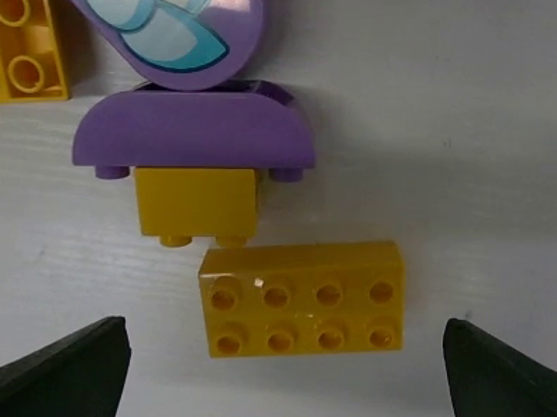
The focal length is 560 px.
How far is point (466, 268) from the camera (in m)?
0.189
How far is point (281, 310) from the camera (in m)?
0.169
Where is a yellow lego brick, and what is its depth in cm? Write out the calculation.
Pixel: (288, 300)
Opposite edges: (203, 304), (401, 295)
Apparent span = sqrt((401 - 203)^2 + (304 - 295)^2) = 198 px
Real span: about 6.0 cm
Distance = focal length * real span / apparent span = 560 * 6.0 / 198 = 17.0 cm
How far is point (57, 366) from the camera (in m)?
0.108
